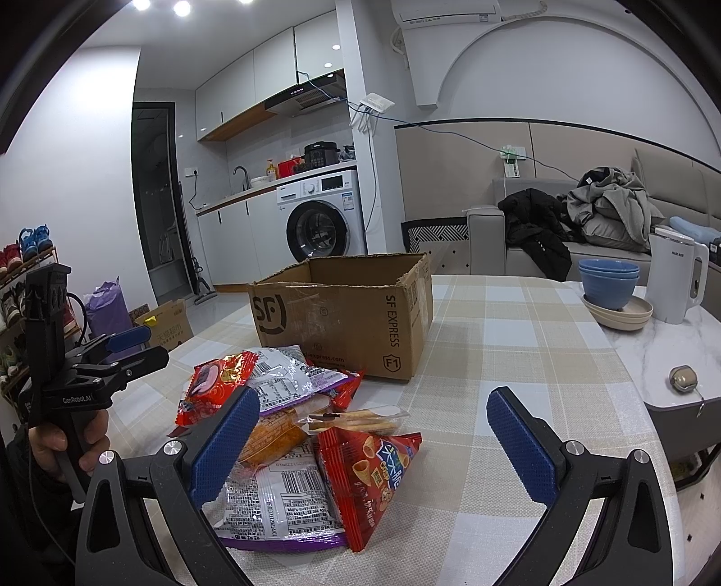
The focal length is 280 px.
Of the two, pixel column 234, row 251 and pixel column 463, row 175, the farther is pixel column 234, row 251.
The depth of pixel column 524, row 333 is 0.38m.
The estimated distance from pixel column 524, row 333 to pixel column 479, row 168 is 2.44m.
